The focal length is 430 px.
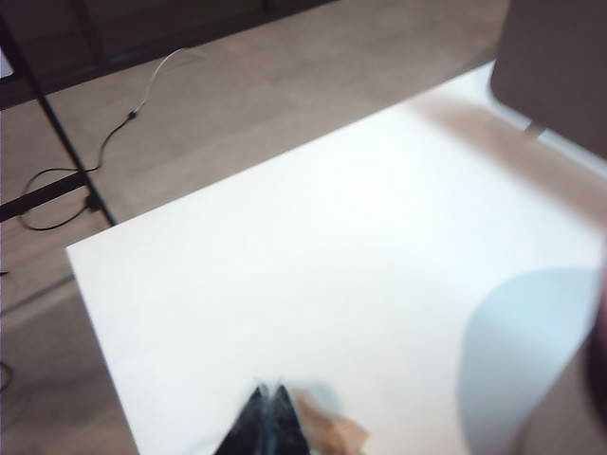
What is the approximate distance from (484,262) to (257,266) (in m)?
0.28

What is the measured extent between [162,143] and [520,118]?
63.31 inches

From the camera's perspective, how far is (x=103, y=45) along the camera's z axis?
2.36 meters

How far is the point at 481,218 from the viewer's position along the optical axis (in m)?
0.58

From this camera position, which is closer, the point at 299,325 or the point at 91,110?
the point at 299,325

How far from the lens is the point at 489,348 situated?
455 mm

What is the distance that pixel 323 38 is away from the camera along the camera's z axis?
2.59 metres

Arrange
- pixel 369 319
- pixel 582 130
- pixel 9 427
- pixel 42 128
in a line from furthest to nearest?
pixel 42 128
pixel 9 427
pixel 582 130
pixel 369 319

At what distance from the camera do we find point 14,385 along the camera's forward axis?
1289 millimetres

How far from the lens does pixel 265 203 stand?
2.053ft

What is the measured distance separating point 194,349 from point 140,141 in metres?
1.72

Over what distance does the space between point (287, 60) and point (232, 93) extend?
0.42 m

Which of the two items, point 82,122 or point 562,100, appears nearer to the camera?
point 562,100

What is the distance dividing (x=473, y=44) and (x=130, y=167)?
1.94m

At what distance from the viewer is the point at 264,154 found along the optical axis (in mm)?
1857

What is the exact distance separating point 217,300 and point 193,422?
140mm

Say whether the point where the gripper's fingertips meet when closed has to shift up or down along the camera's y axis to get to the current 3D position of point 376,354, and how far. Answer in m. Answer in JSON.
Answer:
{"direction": "down", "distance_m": 0.099}

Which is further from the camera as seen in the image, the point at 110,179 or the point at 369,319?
the point at 110,179

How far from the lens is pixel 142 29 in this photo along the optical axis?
2.44m

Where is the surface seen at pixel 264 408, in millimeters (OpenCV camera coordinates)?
(-43, 175, 417)

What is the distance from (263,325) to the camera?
1.608ft

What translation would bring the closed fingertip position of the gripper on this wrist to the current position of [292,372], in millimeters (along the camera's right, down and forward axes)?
(-8, 115, 355)

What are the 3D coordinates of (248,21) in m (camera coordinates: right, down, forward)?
(-0.378, -1.293, 2.733)

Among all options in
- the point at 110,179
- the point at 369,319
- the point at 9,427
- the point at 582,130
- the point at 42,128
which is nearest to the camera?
the point at 369,319

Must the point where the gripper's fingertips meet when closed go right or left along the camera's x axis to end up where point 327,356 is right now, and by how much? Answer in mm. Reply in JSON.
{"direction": "right", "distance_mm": 29}

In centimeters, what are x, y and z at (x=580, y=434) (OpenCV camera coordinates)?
(15.7, 12.0, 24.8)

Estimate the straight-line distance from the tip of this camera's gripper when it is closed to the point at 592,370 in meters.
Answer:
0.19
